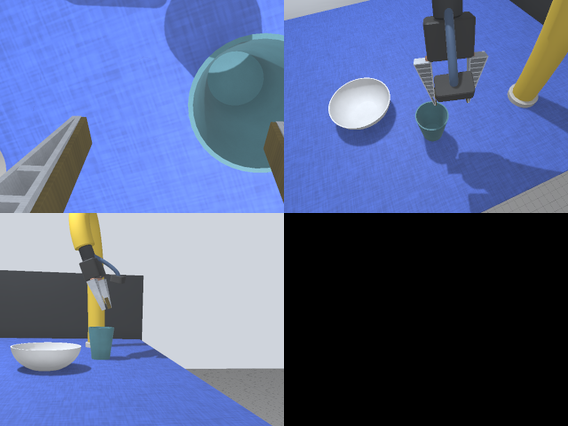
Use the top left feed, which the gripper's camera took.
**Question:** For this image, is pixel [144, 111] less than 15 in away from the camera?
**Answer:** yes

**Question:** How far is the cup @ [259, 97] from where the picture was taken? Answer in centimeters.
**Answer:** 23

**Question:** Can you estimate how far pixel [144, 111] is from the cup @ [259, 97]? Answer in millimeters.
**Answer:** 117

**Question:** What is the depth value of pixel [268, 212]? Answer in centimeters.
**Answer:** 27

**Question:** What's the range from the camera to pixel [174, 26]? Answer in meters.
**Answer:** 0.24

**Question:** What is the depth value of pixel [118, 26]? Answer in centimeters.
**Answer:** 25

